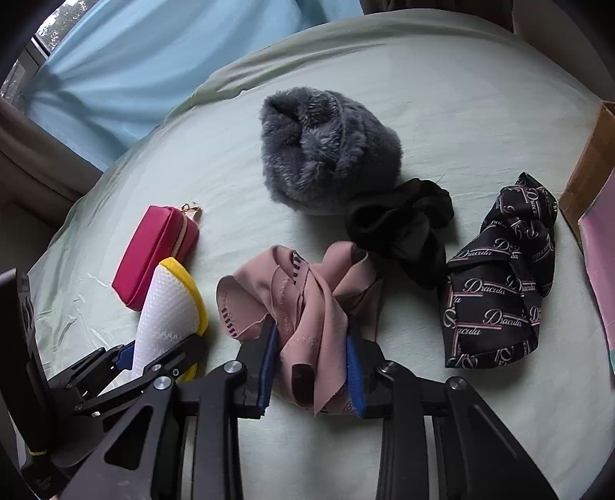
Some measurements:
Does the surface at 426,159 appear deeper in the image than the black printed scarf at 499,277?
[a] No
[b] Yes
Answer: [b]
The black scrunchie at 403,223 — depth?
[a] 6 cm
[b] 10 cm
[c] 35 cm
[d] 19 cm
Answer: [b]
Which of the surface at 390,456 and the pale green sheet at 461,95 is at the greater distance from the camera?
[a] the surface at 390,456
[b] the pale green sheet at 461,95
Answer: [b]
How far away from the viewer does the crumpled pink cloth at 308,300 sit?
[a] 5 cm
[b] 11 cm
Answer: [b]
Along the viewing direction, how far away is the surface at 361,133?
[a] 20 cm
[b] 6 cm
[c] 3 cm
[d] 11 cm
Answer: [d]
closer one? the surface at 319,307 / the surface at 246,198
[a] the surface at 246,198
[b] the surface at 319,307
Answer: [b]
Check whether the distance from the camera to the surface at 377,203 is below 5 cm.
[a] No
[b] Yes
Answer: [a]
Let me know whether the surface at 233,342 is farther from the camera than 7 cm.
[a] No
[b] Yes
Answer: [b]
